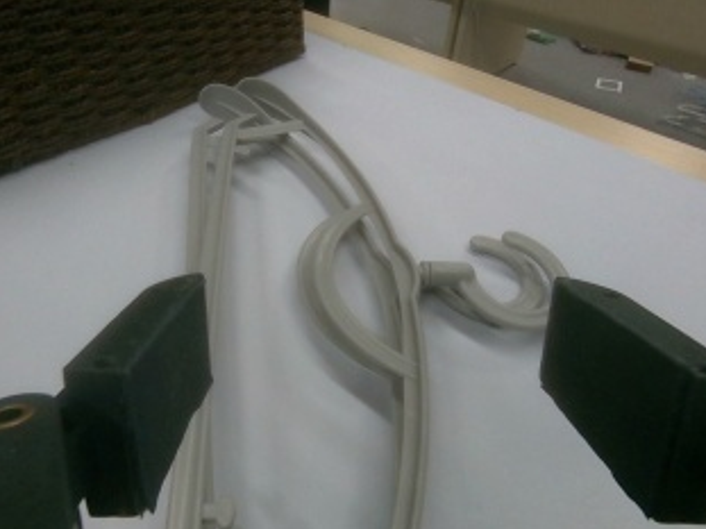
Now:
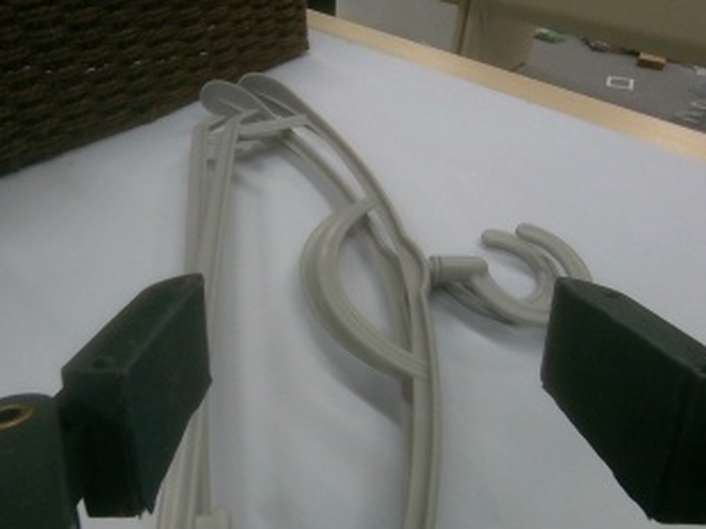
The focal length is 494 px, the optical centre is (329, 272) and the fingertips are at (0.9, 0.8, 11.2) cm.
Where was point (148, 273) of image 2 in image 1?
[149, 273]
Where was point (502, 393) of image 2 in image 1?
[487, 393]
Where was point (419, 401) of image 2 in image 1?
[409, 400]
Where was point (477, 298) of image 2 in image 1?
[465, 302]
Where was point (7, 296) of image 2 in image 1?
[10, 295]
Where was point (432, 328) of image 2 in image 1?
[422, 330]
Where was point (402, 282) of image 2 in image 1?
[394, 286]
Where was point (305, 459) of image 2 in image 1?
[302, 453]
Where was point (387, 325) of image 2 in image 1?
[379, 327]
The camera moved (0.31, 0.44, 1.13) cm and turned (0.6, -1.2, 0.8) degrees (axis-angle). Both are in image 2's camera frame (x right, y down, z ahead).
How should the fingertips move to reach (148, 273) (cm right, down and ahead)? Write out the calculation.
In image 1: (149, 273)
Lens distortion: small
Without the rotation = (149, 273) rotated by (-0.6, 1.2, -0.8) degrees = (161, 281)
Disparity in x = 161 - 148 = 13 px
Pixels from centre = 161 - 329 = -168 px
Depth = (focal length · move right - pixels from centre · move ahead) / disparity = (494 · 0.31 - (-168) · 1.13) / 13 = (153.14 - (-189.84)) / 13 = 342.98 / 13 = 26.4 cm
Right of the camera = (x - centre x) · depth / focal length = (148 - 329) · 26.4 / 494 = -9.7 cm
Down from the camera = (y - centre y) · depth / focal length = (273 - 272) · 26.4 / 494 = 0.1 cm
Offset = (right, down, depth) - fingertips = (-9.7, 0.1, 26.4) - (0.9, 0.8, 11.2) = (-10.6, -0.7, 15.2) cm
Between the fingers? no
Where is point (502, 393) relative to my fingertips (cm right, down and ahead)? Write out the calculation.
In image 1: (487, 393)
Lens distortion: small
Without the rotation = (487, 393) rotated by (-0.6, 1.2, -0.8) degrees = (501, 397)
Disparity in y = 397 - 393 = 4 px, too small to triangulate
Depth by eye ≈ 20.6 cm
Right of the camera = (x - centre x) · depth / focal length = (502 - 329) · 20.6 / 494 = 7.2 cm
Down from the camera = (y - centre y) · depth / focal length = (393 - 272) · 20.6 / 494 = 5.0 cm
Offset = (right, down, depth) - fingertips = (7.2, 5.0, 20.6) - (0.9, 0.8, 11.2) = (6.3, 4.2, 9.4) cm
Between the fingers? no
